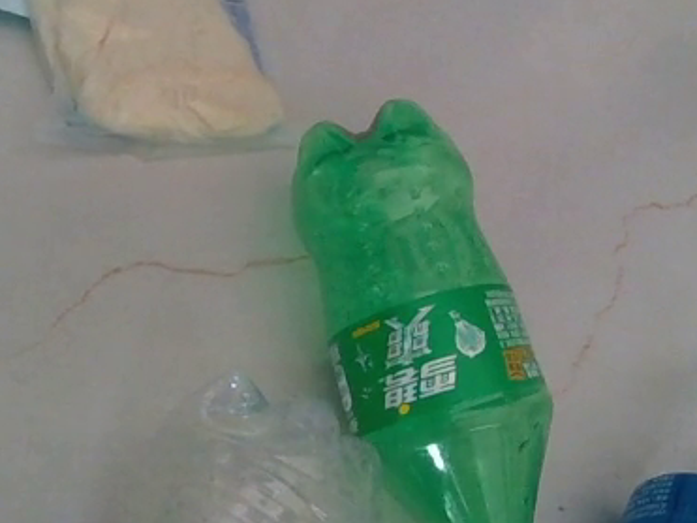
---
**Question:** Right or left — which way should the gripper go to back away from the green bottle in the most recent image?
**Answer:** left

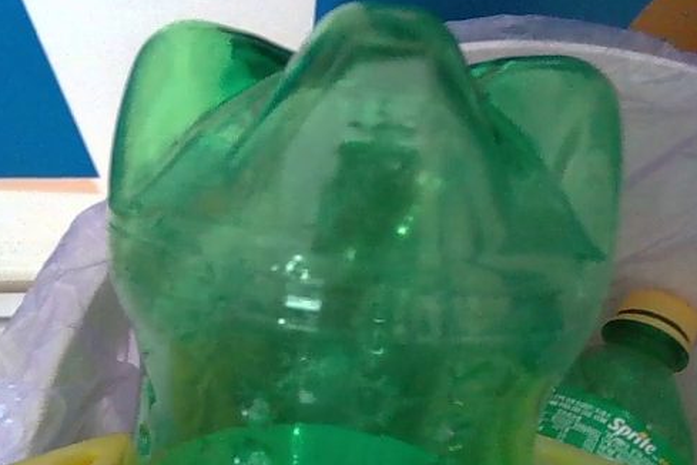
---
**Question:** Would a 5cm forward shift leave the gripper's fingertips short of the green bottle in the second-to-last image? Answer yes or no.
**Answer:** yes

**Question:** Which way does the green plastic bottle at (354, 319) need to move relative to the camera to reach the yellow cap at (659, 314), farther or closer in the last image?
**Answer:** farther

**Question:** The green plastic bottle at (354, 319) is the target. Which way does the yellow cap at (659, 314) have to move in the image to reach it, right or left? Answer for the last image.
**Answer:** left

